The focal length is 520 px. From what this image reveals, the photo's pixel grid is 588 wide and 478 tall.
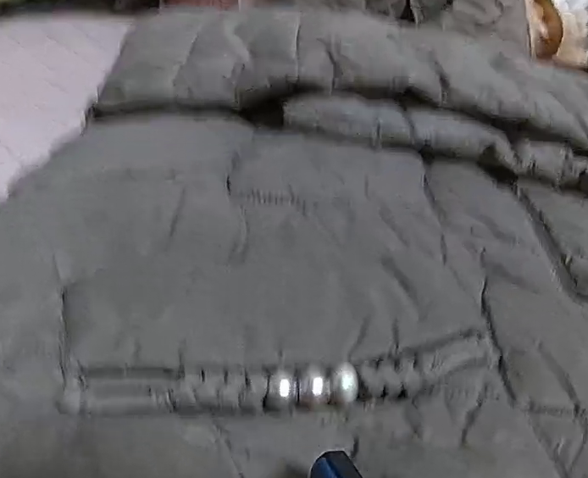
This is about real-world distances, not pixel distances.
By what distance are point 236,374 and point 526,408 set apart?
0.092 meters

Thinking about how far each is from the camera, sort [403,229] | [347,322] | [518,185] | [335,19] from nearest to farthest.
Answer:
[347,322] → [403,229] → [518,185] → [335,19]

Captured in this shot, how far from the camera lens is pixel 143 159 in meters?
0.234

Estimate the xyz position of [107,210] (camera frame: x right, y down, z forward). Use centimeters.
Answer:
(-7.2, -1.2, 19.5)

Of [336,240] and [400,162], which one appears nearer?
[336,240]

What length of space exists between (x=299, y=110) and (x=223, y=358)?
6.99 inches

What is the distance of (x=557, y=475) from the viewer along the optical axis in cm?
12.8

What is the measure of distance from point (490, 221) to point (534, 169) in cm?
8.6

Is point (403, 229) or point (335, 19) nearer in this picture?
point (403, 229)

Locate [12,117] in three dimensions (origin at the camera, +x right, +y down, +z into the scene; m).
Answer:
(-0.206, -0.100, 0.348)

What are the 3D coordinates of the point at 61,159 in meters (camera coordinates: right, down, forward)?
(-0.108, -0.040, 0.229)

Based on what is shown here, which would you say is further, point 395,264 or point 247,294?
point 395,264

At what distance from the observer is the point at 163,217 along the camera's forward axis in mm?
198

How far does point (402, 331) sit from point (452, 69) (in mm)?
205

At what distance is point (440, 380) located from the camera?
0.154m

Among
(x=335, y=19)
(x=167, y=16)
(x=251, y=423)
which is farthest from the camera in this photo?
(x=167, y=16)

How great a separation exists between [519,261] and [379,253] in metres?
0.070

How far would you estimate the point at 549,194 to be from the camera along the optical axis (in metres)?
0.289

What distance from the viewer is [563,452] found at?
0.134m

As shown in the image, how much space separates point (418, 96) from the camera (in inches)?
11.46

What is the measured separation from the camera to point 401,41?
31.6 centimetres

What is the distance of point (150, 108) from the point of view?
0.933ft

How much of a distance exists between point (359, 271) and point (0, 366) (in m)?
0.125
